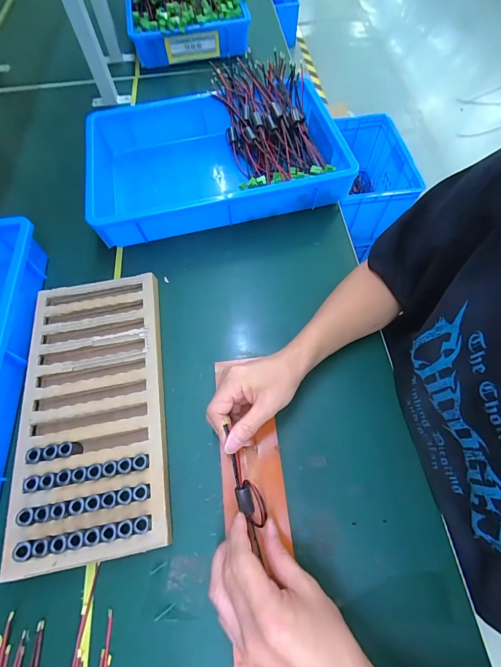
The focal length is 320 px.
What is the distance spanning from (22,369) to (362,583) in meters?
0.489

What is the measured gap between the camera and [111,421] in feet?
1.310

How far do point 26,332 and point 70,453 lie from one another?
0.205 meters

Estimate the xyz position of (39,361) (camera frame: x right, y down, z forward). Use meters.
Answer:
(-0.289, 0.038, 0.437)

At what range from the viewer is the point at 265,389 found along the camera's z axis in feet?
1.138

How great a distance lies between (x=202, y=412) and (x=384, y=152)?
43.82 inches

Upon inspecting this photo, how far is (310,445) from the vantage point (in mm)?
395

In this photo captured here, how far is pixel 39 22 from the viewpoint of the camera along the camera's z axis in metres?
0.738

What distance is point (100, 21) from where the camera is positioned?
24.68 inches

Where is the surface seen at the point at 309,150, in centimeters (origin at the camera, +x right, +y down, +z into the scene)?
(10.8, -33.4, 57.0)

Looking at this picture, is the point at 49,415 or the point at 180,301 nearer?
the point at 49,415

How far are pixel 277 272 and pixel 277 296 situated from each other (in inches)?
1.82

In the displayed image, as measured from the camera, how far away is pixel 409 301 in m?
0.400

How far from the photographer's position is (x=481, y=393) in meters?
0.260

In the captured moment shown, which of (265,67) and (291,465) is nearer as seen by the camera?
(291,465)

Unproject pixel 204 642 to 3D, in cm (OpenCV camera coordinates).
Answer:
(-4.6, 30.9, 32.7)

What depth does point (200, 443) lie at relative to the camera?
40.5 cm

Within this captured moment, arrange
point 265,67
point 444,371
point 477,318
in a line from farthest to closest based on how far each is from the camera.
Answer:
point 265,67 → point 444,371 → point 477,318

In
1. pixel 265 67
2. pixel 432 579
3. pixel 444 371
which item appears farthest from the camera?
pixel 265 67

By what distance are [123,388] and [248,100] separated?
533mm

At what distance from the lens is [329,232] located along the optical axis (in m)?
0.533

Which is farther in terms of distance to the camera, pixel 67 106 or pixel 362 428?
pixel 67 106

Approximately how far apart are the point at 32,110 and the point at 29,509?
796mm
